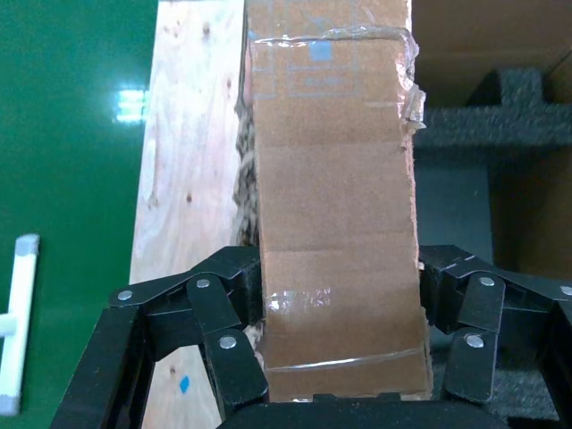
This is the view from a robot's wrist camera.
The spot at (22, 82) is how far from the camera? Reply in plain English.
The depth is 51.7cm.

Give me the range from the camera to the spot at (109, 66). Reply in plain English.
Roughly 49.8cm.

What's the range from the camera to the spot at (116, 203)? Reply in plain English.
The depth is 48.7cm.

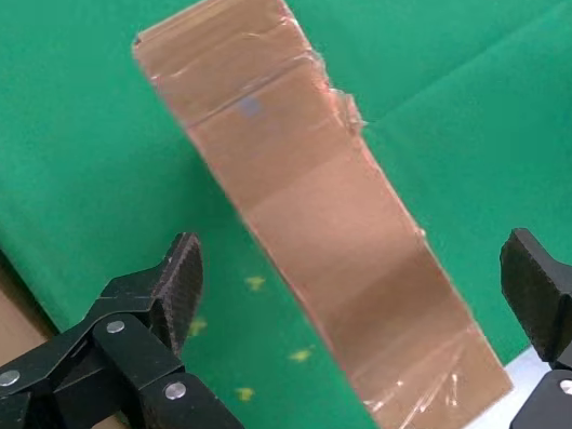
The box at (316, 193) is how far from the camera? Reply in plain English.
The depth is 18.5cm.

Give me the range from the camera to the spot at (523, 43). Reply in plain English.
Roughly 43.4cm.

What's the range from the camera to the spot at (251, 151)? Reply in plain English.
The depth is 18.4cm.

